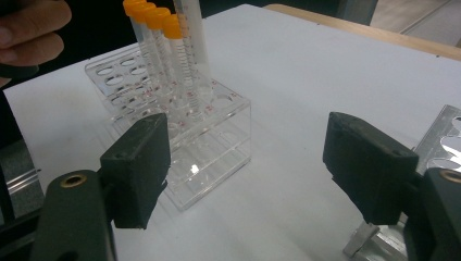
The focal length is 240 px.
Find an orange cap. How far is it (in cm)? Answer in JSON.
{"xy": [172, 29], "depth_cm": 16.8}
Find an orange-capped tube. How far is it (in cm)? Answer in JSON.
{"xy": [139, 12], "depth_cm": 19.4}
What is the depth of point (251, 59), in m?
0.366
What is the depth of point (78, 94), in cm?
32.5
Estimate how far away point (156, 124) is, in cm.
9.1
